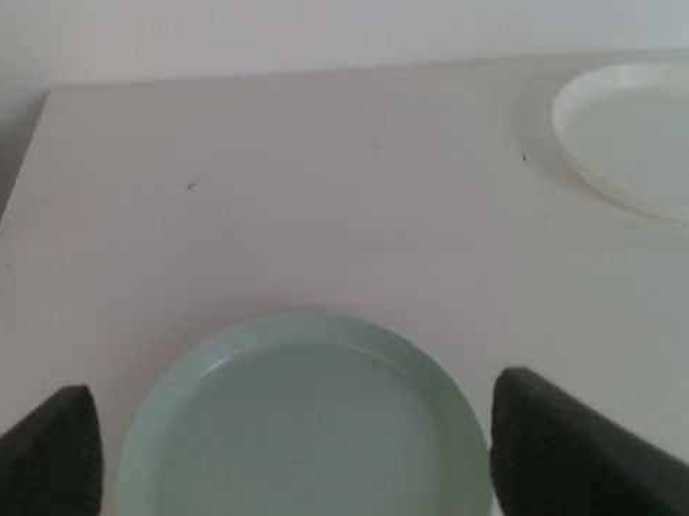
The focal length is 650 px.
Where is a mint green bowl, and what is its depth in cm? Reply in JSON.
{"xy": [302, 419], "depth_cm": 36.1}
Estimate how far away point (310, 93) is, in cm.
59.6
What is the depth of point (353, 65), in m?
0.607
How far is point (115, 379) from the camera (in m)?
0.393
